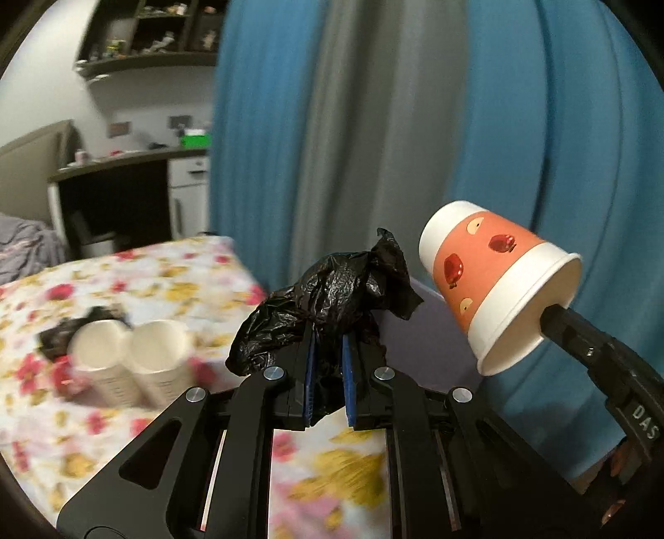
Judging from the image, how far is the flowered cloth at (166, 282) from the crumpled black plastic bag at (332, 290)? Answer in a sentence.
The vector from the flowered cloth at (166, 282) to the crumpled black plastic bag at (332, 290) has a length of 383 millimetres.
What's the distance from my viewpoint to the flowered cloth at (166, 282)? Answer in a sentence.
In this image, the depth of the flowered cloth at (166, 282) is roughly 368 millimetres.
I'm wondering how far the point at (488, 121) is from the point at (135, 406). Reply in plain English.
Straight-line distance, the point at (135, 406) to the point at (488, 121): 544 millimetres.
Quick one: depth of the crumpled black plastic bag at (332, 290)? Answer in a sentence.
From the lens, the crumpled black plastic bag at (332, 290) is about 107 millimetres away.
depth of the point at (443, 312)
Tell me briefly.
The depth at the point at (443, 312) is 381 millimetres.
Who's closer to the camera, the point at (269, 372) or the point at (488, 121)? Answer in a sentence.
The point at (269, 372) and the point at (488, 121) differ in depth, and the closer of them is the point at (269, 372).
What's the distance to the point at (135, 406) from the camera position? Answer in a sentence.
The z-distance from the camera to the point at (135, 406) is 172 millimetres.
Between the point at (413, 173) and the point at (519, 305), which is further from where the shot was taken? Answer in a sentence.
Between the point at (519, 305) and the point at (413, 173), the object deeper in the scene is the point at (413, 173).
